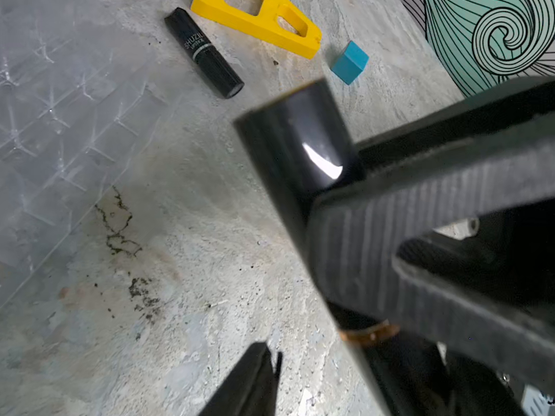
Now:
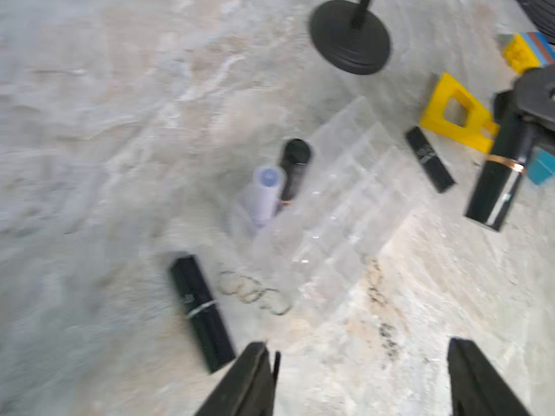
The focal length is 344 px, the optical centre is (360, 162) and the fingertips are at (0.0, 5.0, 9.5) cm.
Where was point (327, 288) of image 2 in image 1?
[15, 257]
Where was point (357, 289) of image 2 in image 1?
[84, 241]
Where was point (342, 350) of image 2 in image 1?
[57, 335]
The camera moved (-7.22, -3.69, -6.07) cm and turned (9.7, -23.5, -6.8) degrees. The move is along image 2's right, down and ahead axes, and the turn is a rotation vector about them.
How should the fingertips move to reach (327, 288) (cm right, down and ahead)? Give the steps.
Same point in image 1: (15, 257)
Lens distortion: small
With the camera's turn undone = (15, 257) rotated by (-9.7, 23.5, 6.8) degrees = (206, 264)
Shift in x = 206 - 327 = -121 px
Pixels from centre = 206 - 360 = -154 px
Depth = (focal length · move right - pixels from centre · move ahead) / shift = (344 · (-7.22) - (-154) · (-6.07)) / (-121) = (-2483.68 - 934.78) / (-121) = -3418.46 / (-121) = 28.3 cm
Right of the camera ≈ -2.7 cm
Down from the camera ≈ 9.6 cm
Offset = (right, down, depth) - fingertips = (-2.7, 9.6, 28.3) - (0.0, 5.0, 9.5) = (-2.7, 4.6, 18.8) cm
Would the fingertips close on that exact spot? no
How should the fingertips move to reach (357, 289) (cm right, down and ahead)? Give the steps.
Same point in image 1: (84, 241)
Lens distortion: small
With the camera's turn undone = (84, 241) rotated by (-9.7, 23.5, 6.8) degrees = (251, 262)
Shift in x = 251 - 357 = -106 px
Pixels from centre = 251 - 360 = -109 px
Depth = (focal length · move right - pixels from centre · move ahead) / shift = (344 · (-7.22) - (-109) · (-6.07)) / (-106) = (-2483.68 - 661.63) / (-106) = -3145.31 / (-106) = 29.7 cm
Right of the camera ≈ -0.3 cm
Down from the camera ≈ 10.2 cm
Offset = (right, down, depth) - fingertips = (-0.3, 10.2, 29.7) - (0.0, 5.0, 9.5) = (-0.3, 5.2, 20.2) cm
Would the fingertips close on that exact spot? no
